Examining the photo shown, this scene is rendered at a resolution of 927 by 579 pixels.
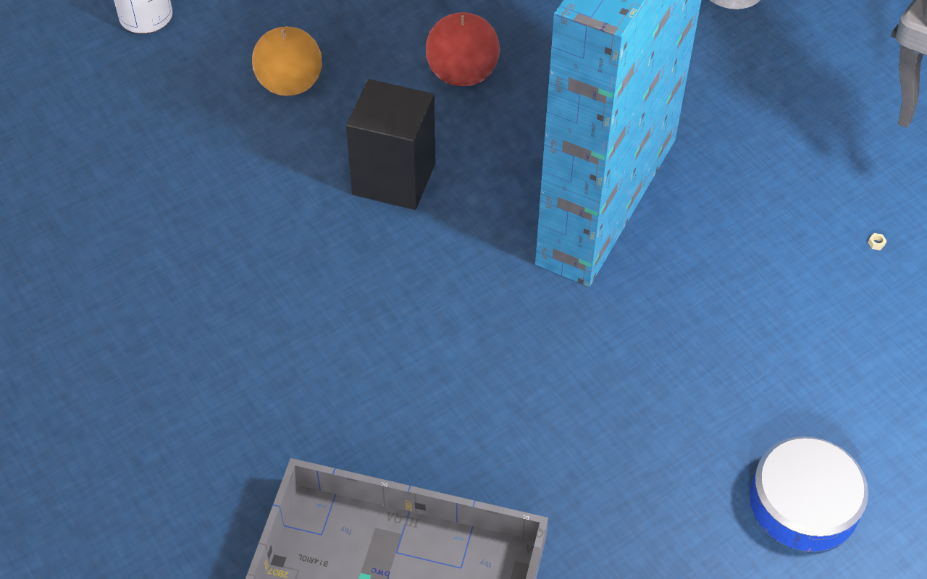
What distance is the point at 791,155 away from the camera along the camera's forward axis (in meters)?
1.320

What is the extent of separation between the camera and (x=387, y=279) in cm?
123.5

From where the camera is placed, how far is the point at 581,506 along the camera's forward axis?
1108 millimetres

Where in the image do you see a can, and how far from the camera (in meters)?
(808, 493), 1.076 meters

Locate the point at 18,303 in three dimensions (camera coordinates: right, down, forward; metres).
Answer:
(-0.380, 0.012, 1.218)

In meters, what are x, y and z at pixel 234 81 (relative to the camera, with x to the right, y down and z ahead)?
(-0.221, -0.200, 1.373)

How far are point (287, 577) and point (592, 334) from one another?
32.8 centimetres

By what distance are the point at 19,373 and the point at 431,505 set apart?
0.367 meters

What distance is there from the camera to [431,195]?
1.290m

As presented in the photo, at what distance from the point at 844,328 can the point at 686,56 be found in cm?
26.8

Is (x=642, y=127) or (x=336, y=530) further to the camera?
(x=642, y=127)

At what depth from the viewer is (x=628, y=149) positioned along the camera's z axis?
3.798 ft

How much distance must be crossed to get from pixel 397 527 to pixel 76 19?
653 millimetres

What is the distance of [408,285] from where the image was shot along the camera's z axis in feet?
4.040

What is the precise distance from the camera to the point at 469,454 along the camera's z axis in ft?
3.720

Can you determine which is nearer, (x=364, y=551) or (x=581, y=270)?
(x=364, y=551)

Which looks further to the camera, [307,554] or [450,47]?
[450,47]

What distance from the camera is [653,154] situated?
126.1 centimetres
